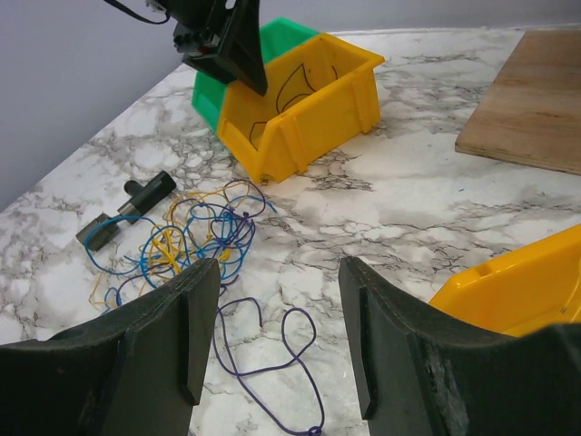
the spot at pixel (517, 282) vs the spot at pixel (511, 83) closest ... The spot at pixel (517, 282)
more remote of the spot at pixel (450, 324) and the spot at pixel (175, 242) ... The spot at pixel (175, 242)
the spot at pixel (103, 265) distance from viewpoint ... 16 in
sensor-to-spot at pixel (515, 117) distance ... 14 in
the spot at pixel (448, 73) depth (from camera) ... 18 in
